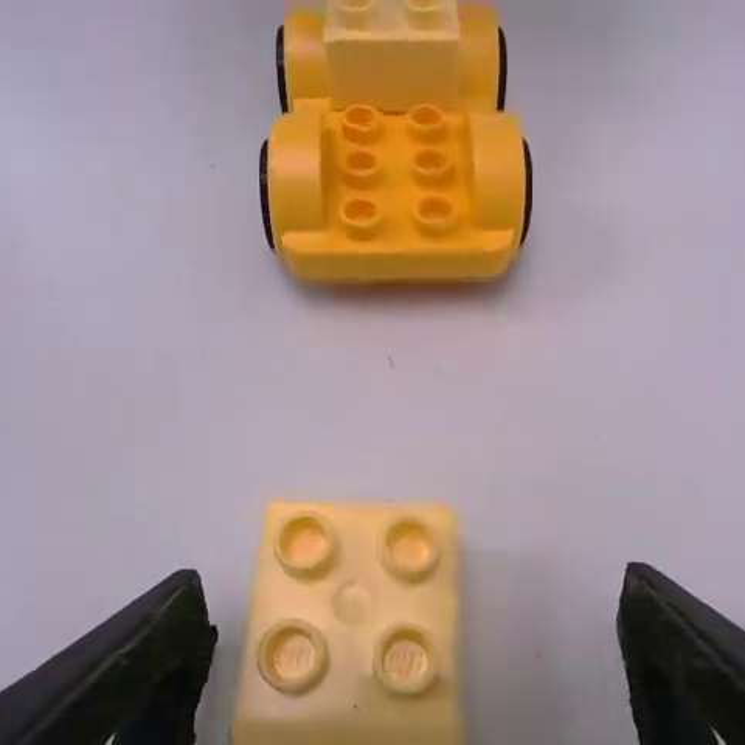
In the left-right direction, the loose yellow block is displaced from the claw by 0.009 m left.
